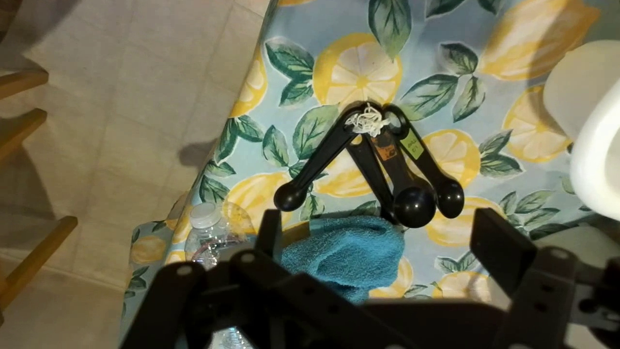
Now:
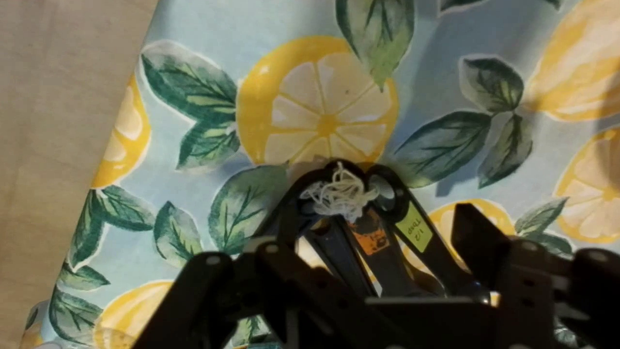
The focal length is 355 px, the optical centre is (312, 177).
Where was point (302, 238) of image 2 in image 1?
[345, 149]
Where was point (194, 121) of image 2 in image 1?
[290, 79]
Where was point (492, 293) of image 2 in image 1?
[466, 196]
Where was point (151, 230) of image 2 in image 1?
[261, 142]
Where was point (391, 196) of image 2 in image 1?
[399, 125]
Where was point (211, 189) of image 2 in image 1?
[296, 118]
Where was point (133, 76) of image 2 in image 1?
[260, 54]
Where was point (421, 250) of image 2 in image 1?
[416, 158]
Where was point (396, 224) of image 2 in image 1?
[400, 140]
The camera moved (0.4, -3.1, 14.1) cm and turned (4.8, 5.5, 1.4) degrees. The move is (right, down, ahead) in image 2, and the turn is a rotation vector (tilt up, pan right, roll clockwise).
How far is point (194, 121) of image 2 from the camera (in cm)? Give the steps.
In image 1: (290, 79)
Lens distortion: small
Without the rotation = (290, 79) rotated by (-4.8, -5.5, -1.4) degrees = (254, 110)
Disparity in x = 254 - 194 = 60 px
Pixels from centre = 254 - 312 = -58 px
Depth = (focal length * move right - pixels from centre * move ahead) / disparity = (355 * 0.4 - (-58) * 14.1) / 60 = (142 - (-817.8)) / 60 = 959.8 / 60 = 16.0 cm
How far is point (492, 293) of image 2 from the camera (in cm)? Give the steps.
In image 1: (466, 196)
Lens distortion: small
Without the rotation = (466, 196) rotated by (-4.8, -5.5, -1.4) degrees = (429, 222)
Disparity in y = 222 - 293 = -71 px
Pixels from centre = 222 - 177 = 45 px
Depth = (focal length * move down - pixels from centre * move ahead) / disparity = (355 * (-3.1) - 45 * 14.1) / (-71) = (-1100.5 - 634.5) / (-71) = -1735 / (-71) = 24.4 cm
